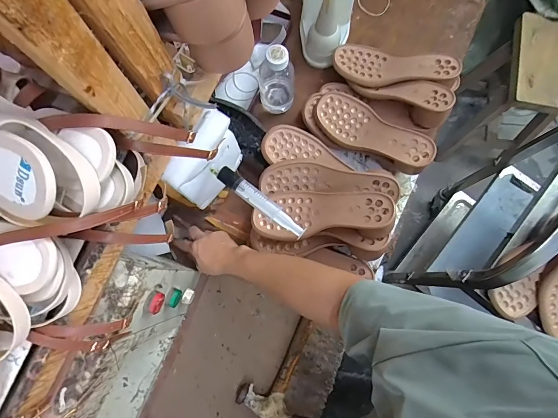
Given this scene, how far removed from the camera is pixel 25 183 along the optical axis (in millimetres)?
219

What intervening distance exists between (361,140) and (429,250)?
2.257 ft

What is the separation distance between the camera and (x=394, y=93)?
2.157 feet

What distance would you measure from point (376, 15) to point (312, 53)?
0.185 meters

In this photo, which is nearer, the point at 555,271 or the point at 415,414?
the point at 415,414

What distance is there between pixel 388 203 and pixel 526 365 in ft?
1.122

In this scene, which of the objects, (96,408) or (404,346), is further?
(96,408)

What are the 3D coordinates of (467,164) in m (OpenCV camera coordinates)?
(0.771, -0.181, 1.344)

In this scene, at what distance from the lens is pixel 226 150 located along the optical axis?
0.441 metres

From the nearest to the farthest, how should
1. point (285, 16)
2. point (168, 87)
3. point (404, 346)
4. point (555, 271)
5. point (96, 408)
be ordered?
point (404, 346) < point (168, 87) < point (96, 408) < point (555, 271) < point (285, 16)

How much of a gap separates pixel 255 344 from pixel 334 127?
1.475 ft

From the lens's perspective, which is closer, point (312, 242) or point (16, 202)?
point (16, 202)

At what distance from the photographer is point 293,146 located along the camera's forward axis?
62.5 centimetres

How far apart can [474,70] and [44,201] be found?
1590 mm

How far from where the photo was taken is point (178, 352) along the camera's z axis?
611 mm

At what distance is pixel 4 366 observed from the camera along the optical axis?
0.966ft

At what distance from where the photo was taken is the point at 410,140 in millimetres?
600

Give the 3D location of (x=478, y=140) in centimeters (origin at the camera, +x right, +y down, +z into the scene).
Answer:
(79.5, -27.3, 130.5)

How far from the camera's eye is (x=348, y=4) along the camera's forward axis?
2.221ft

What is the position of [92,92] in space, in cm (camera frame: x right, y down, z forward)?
(-13.6, -8.5, 23.9)

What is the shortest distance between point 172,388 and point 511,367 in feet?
1.878

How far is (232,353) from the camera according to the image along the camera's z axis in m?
0.612

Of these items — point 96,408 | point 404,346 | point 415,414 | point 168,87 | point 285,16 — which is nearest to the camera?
point 415,414
